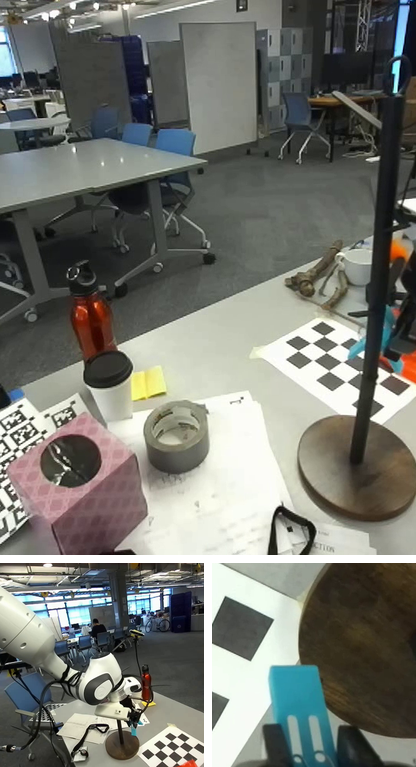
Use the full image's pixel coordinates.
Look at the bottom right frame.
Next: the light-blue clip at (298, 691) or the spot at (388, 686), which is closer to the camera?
Pretty sure it's the light-blue clip at (298, 691).
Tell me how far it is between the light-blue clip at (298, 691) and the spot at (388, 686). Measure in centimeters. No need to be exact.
The distance is about 16 cm.
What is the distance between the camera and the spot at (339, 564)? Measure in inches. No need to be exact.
11 in from the camera.
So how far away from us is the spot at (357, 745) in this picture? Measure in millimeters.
Roughly 150 mm from the viewpoint.
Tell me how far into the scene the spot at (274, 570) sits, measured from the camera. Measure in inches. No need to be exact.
The depth is 12 in.
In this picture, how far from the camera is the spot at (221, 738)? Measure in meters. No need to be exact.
The camera is 0.37 m from the spot at (221, 738).
